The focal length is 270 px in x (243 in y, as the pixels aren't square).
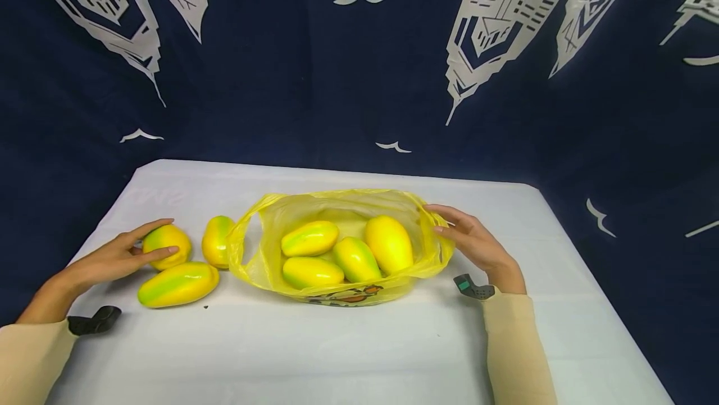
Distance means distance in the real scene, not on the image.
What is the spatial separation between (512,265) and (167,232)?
56.2 cm

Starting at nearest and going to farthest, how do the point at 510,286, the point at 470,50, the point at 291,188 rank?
the point at 510,286, the point at 470,50, the point at 291,188

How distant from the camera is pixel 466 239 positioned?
0.41 metres

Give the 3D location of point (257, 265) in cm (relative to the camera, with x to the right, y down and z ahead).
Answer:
(-13.9, 10.1, 39.2)

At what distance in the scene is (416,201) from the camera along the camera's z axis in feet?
1.54

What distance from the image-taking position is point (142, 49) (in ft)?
1.45

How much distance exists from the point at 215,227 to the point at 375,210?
314mm

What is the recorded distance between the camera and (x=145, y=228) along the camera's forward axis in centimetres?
44.3

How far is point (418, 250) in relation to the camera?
1.672 feet

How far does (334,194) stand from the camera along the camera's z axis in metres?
0.46

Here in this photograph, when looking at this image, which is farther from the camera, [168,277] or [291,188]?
[291,188]

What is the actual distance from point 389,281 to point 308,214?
23.2 cm

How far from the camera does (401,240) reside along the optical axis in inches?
19.20

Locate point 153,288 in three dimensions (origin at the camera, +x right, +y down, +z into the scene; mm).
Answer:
(-304, 146, 410)

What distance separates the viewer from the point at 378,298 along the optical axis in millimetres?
465

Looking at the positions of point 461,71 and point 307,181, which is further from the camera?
point 307,181

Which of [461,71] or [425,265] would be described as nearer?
[425,265]

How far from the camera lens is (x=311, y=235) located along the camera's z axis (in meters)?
0.48

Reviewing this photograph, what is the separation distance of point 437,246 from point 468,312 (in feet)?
0.51

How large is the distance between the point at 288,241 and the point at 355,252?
121 mm

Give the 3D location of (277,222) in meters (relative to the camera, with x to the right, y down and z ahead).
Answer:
(-0.133, 0.038, 0.476)

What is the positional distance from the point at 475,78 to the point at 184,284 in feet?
2.06

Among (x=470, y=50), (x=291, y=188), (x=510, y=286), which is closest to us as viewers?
(x=510, y=286)
